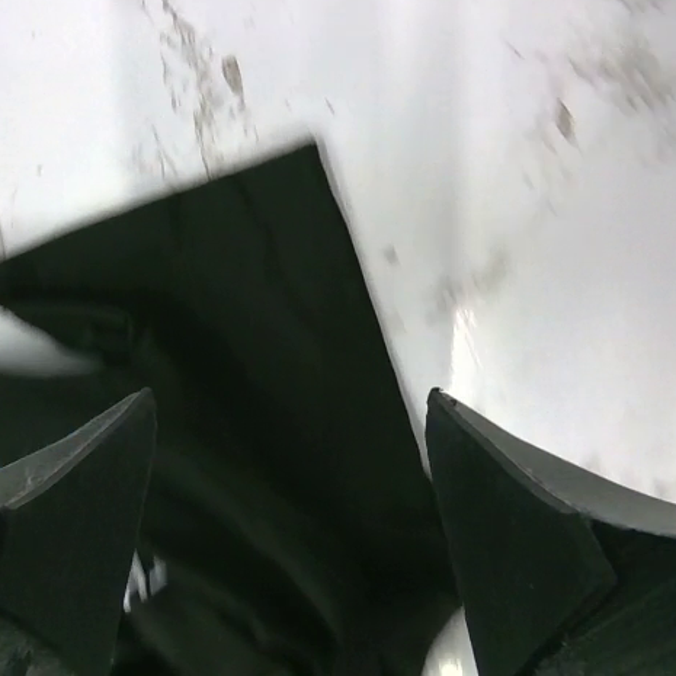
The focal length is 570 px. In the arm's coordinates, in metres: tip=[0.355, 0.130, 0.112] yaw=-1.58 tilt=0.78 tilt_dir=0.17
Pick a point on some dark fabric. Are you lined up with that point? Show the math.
Dark fabric: at (217, 297)
Where the gripper would land if lowered straight down: (328, 356)
Offset right in the picture ≈ -0.046 m
Offset up in the picture ≈ 0.025 m
Picture right, in the arm's axes = (cos(yaw), sin(yaw)) = (cos(-1.58), sin(-1.58)) = (-0.009, -1.000)
Picture up, in the arm's axes = (-sin(yaw), cos(yaw)) = (1.000, -0.009)
Move = offset right · picture right + offset up · picture up = -0.046 · (-0.009, -1.000) + 0.025 · (1.000, -0.009) = (0.025, 0.046) m
Target = tip + move = (0.355, 0.130) + (0.025, 0.046) = (0.380, 0.176) m
Length of the move = √(0.025² + 0.046²) = 0.052 m
Lined up (within 0.02 m)? 0.052 ≥ 0.02, so no
